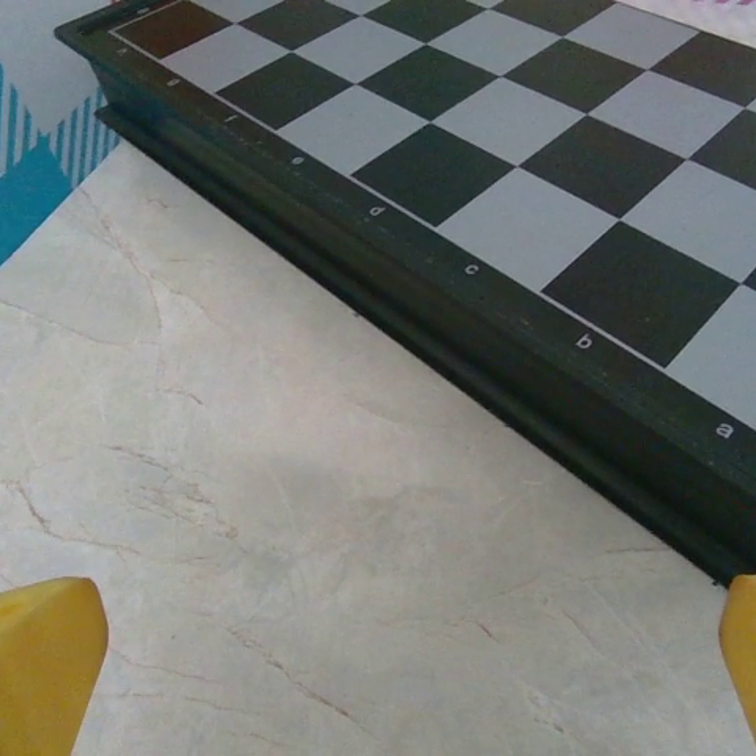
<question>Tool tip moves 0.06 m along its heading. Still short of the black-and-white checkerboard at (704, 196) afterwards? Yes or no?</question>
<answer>Yes.</answer>
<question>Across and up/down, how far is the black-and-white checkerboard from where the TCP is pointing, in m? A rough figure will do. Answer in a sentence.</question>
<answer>Relative to where the gripper currently aims, the black-and-white checkerboard lies 0.09 m to the right and 0.04 m up.</answer>
